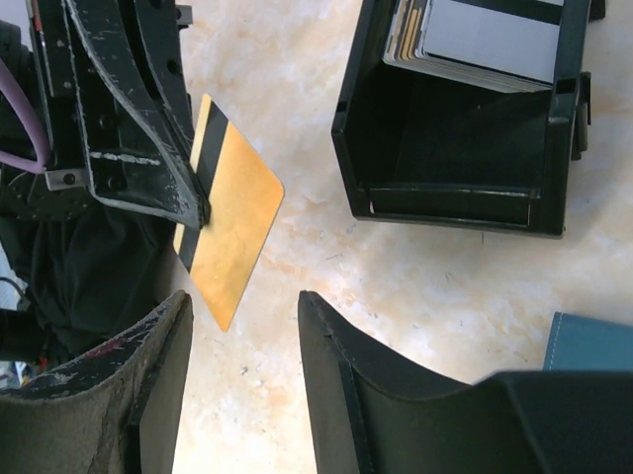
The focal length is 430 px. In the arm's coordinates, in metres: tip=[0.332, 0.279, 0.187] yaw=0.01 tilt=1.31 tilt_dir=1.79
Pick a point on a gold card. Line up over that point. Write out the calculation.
Gold card: at (219, 251)
Spot straight below the gripper: (407, 348)
Offset right in the picture ≈ -0.016 m
Offset up in the picture ≈ 0.022 m
Picture right, in the arm's axes = (cos(yaw), sin(yaw)) = (cos(0.01), sin(0.01)) = (1.000, 0.010)
Picture up, in the arm's axes = (-sin(yaw), cos(yaw)) = (-0.010, 1.000)
Move = offset right * picture right + offset up * picture up = -0.016 * (1.000, 0.010) + 0.022 * (-0.010, 1.000) = (-0.016, 0.022) m
Goal = tip + move = (0.332, 0.279) + (-0.016, 0.022) = (0.316, 0.301) m
Distance to move = sqrt((-0.016)^2 + 0.022^2) = 0.027 m
Lined up to begin with (within 0.02 m)? 0.027 >= 0.02, so no
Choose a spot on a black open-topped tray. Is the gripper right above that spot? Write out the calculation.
Black open-topped tray: at (457, 150)
Spot straight below the gripper: (407, 348)
Offset right in the picture ≈ 0.052 m
Offset up in the picture ≈ 0.127 m
Picture right, in the arm's axes = (cos(yaw), sin(yaw)) = (cos(0.01), sin(0.01)) = (1.000, 0.010)
Picture up, in the arm's axes = (-sin(yaw), cos(yaw)) = (-0.010, 1.000)
Move = offset right * picture right + offset up * picture up = 0.052 * (1.000, 0.010) + 0.127 * (-0.010, 1.000) = (0.051, 0.128) m
Goal = tip + move = (0.332, 0.279) + (0.051, 0.128) = (0.383, 0.407) m
Distance to move = sqrt(0.051^2 + 0.128^2) = 0.138 m
Lined up (within 0.02 m)? 0.138 >= 0.02, so no
